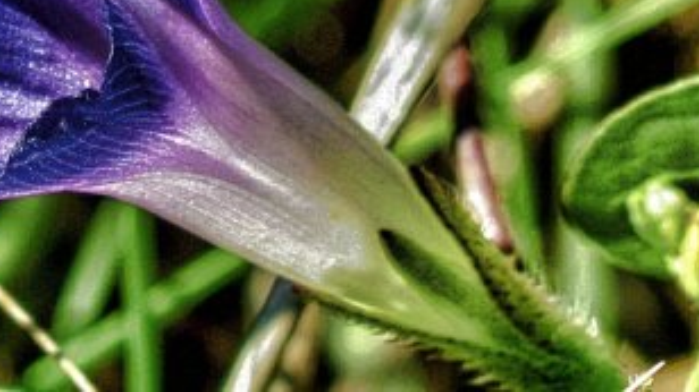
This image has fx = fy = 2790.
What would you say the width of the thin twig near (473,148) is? about 0.2 centimetres
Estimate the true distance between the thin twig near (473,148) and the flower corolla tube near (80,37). about 3.8 centimetres
